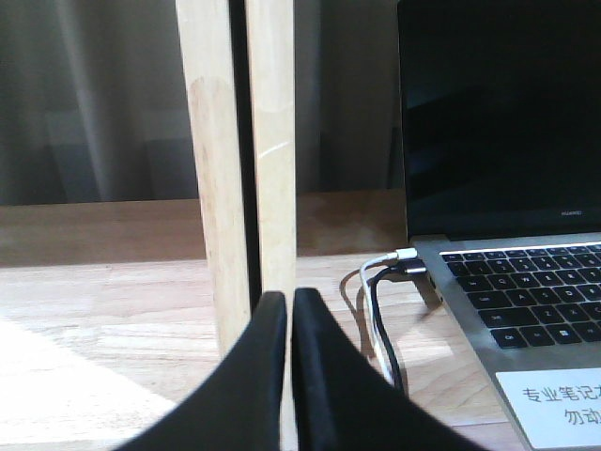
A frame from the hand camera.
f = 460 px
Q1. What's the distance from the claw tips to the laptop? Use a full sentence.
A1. From the end effector fingertips to the laptop it is 377 millimetres.

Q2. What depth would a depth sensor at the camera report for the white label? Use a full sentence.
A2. The z-distance from the camera to the white label is 268 millimetres.

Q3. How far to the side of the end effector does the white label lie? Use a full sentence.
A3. The left/right gap between the gripper fingers and the white label measures 155 millimetres to the right.

